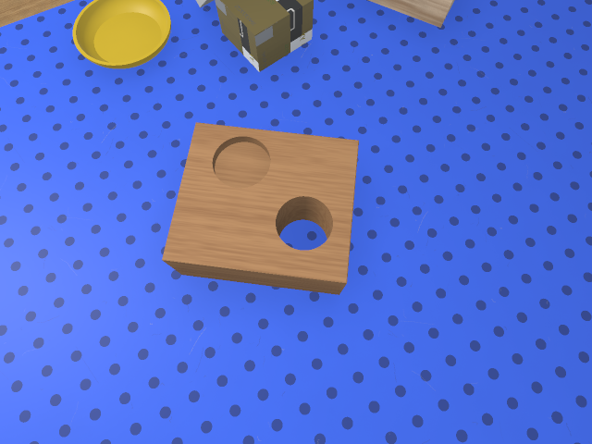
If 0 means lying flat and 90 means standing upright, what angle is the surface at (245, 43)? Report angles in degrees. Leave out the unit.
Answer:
90
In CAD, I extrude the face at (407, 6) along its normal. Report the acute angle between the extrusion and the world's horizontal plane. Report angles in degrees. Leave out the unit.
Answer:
0
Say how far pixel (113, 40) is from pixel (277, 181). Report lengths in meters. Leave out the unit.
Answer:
0.226
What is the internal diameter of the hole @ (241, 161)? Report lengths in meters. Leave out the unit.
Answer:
0.039
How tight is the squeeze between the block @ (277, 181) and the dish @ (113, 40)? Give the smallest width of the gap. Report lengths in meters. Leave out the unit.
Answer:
0.101
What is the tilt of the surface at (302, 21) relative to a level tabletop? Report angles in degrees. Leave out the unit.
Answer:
90
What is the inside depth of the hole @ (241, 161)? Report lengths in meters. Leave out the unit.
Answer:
0.008
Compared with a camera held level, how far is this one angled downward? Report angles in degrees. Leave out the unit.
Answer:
71
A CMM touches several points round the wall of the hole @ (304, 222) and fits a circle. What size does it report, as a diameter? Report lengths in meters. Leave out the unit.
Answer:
0.037
